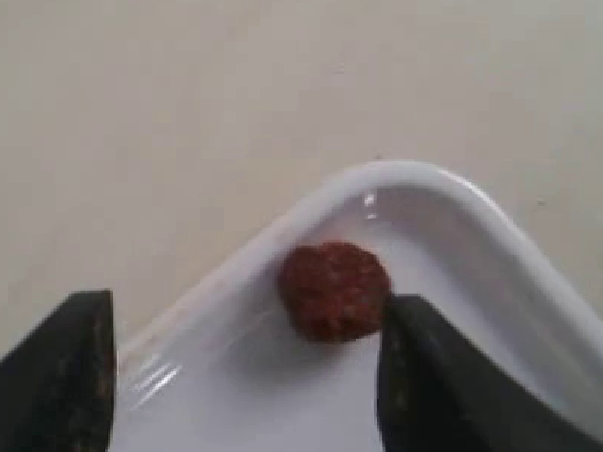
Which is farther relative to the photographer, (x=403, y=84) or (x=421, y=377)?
(x=403, y=84)

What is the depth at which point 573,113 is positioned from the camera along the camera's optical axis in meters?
0.20

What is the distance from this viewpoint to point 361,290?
173 millimetres

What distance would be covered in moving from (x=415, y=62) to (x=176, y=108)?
0.214 feet

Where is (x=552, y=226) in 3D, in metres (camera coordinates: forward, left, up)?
(0.195, -0.063, 0.000)

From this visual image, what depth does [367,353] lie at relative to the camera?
0.19 metres

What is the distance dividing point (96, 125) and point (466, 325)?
108 mm

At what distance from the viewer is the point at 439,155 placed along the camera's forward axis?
7.69 inches

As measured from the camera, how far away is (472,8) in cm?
20.0

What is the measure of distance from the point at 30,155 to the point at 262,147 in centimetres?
6.1

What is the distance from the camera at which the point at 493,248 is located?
18.9cm

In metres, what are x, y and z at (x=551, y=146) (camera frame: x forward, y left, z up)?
(0.197, -0.064, 0.021)

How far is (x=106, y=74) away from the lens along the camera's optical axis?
19.3 cm

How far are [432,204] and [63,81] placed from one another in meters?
0.10

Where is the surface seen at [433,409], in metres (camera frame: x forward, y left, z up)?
(0.096, -0.016, -0.022)

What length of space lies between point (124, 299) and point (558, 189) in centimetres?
11.5

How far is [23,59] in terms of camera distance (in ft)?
0.63

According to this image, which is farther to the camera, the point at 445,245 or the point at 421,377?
the point at 445,245

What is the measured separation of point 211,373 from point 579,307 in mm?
92

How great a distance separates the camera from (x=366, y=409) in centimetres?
18.9

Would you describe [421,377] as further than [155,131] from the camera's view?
No
